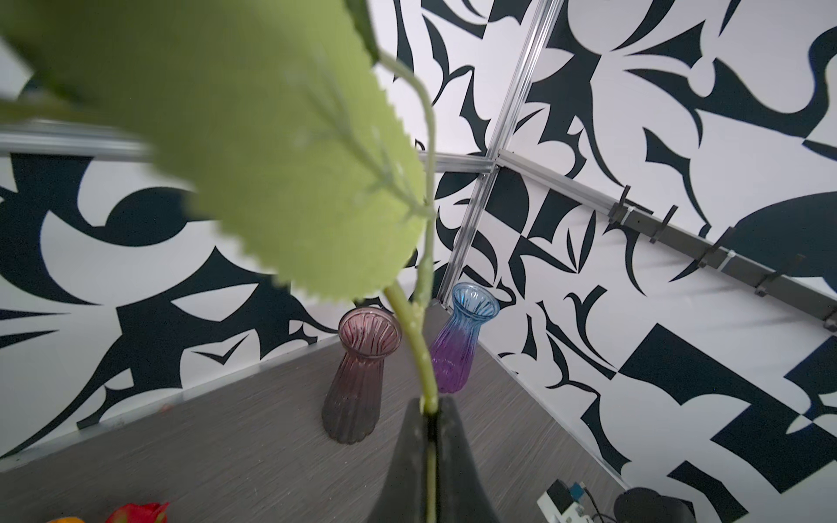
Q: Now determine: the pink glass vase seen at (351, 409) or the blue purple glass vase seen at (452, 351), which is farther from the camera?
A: The blue purple glass vase.
